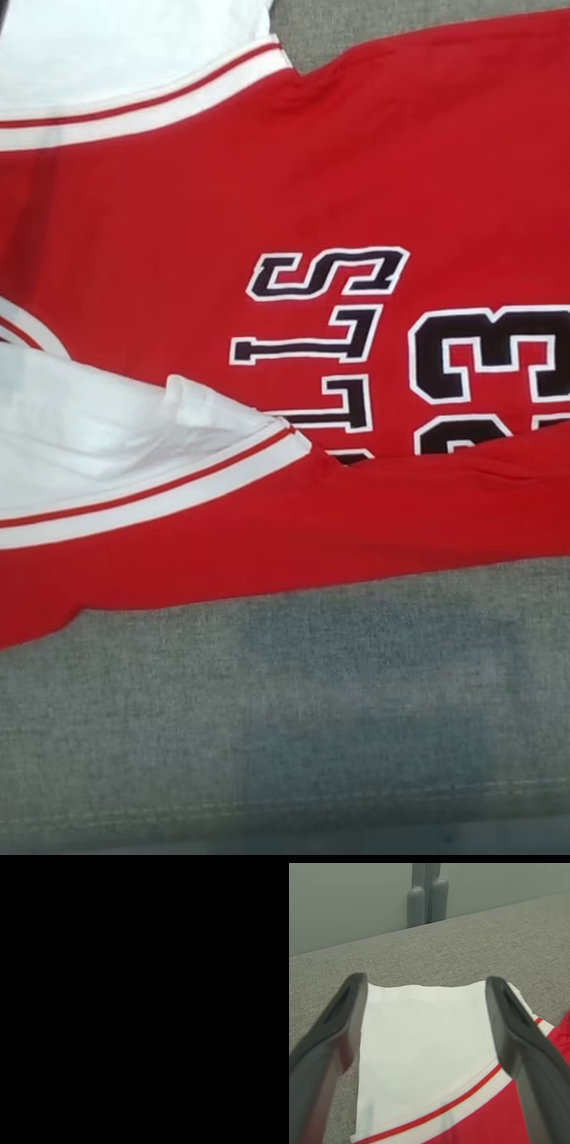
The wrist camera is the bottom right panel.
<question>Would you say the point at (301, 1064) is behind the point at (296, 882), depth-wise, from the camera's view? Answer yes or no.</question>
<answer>No</answer>
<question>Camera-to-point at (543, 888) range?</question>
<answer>69cm</answer>
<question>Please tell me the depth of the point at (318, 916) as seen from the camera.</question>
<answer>49cm</answer>
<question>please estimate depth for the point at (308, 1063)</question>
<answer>7cm</answer>
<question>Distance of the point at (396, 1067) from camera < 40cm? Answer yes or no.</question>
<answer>Yes</answer>
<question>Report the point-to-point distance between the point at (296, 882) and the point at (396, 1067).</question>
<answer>37cm</answer>
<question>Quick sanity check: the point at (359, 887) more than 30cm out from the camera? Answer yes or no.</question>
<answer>Yes</answer>
